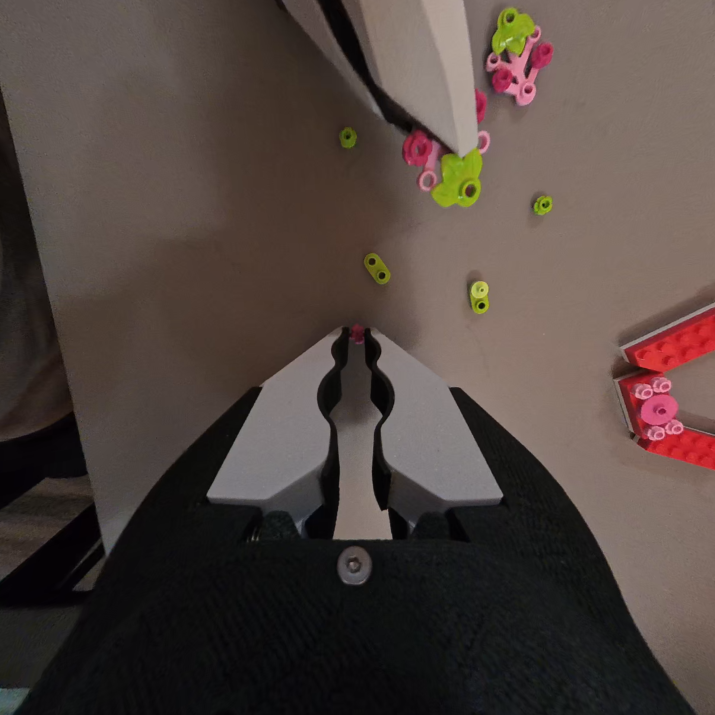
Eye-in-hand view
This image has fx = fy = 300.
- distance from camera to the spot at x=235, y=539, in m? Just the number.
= 0.057
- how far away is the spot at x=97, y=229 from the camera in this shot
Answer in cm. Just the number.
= 15.2
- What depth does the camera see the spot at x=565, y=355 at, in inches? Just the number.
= 6.1
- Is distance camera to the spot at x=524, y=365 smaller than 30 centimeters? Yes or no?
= Yes
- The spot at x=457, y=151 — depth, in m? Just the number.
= 0.075
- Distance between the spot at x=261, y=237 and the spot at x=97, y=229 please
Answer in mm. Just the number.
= 85
